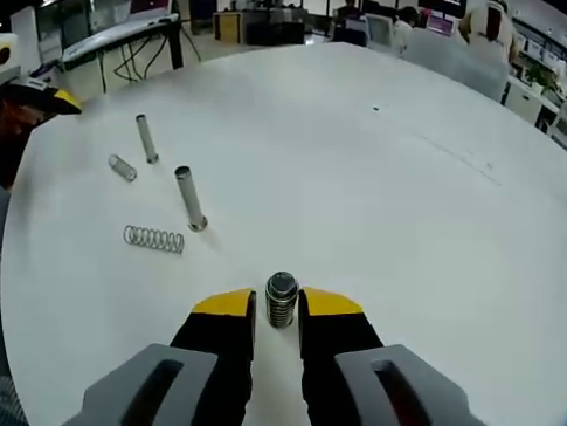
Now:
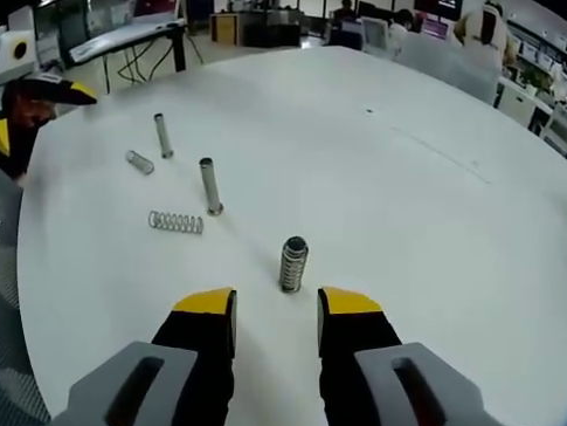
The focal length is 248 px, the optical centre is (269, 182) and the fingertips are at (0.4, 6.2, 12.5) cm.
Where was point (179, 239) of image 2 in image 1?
[158, 257]
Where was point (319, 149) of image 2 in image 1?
[319, 152]
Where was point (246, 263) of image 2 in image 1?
[231, 282]
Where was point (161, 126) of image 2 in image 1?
[144, 129]
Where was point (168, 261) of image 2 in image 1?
[148, 281]
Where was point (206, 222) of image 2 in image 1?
[187, 239]
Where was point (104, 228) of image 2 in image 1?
[83, 242]
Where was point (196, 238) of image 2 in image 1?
[176, 257]
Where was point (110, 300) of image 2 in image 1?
[87, 320]
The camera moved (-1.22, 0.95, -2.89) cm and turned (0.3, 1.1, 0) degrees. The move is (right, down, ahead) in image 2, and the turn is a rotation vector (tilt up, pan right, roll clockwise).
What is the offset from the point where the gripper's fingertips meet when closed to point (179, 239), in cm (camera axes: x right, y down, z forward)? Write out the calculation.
Same point in image 1: (158, 257)
Lens distortion: too large to triangulate
Depth by eye ≈ 20.6 cm
Right of the camera ≈ -7.9 cm
Down from the camera ≈ 5.1 cm
From the fingertips = (right, down, depth) − fingertips = (-7.9, 5.1, 20.6) − (0.4, 6.2, 12.5) = (-8.3, -1.1, 8.1) cm
Between the fingers? no
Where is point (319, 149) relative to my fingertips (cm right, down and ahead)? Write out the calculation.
Same point in image 1: (319, 152)
Lens distortion: small
Corrected for the turn = (319, 152) rotated by (-0.3, -1.1, 0) degrees = (314, 153)
Parallax in x = 314 − 319 = -5 px, too small to triangulate
Depth by eye ≈ 31.8 cm
Right of the camera ≈ 6.6 cm
Down from the camera ≈ -4.3 cm
From the fingertips = (right, down, depth) − fingertips = (6.6, -4.3, 31.8) − (0.4, 6.2, 12.5) = (6.2, -10.5, 19.3) cm
Between the fingers? no
